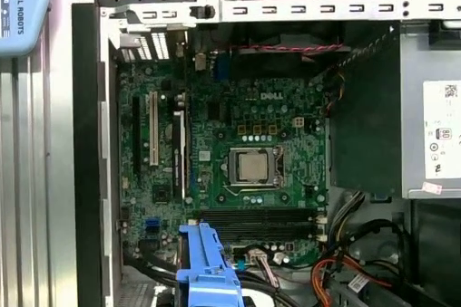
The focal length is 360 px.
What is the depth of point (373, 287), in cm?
40.2
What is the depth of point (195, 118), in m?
0.42
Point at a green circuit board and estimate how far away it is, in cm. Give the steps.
Pixel: (251, 134)
Edge pixels: (120, 158), (325, 152)
Size in pixels = √((325 - 120)² + (158 - 152)²) = 205 px
True size ≈ 24.2 cm
Distance from the camera = focal length × true size / size in pixels = 360 × 24.2 / 205 = 42.5 cm
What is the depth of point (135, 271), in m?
0.43
